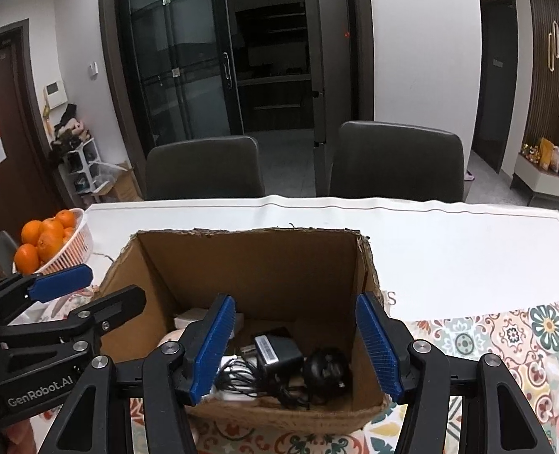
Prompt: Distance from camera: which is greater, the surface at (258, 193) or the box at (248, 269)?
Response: the surface at (258, 193)

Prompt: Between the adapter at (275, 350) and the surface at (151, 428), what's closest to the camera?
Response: the surface at (151, 428)

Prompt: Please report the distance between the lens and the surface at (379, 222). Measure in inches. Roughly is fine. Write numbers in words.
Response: eighteen inches

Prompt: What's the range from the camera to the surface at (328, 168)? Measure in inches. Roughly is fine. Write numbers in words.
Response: sixty-four inches

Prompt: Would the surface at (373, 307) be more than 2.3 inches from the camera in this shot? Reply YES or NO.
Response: YES

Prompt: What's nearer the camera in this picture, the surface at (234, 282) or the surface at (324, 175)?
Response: the surface at (234, 282)

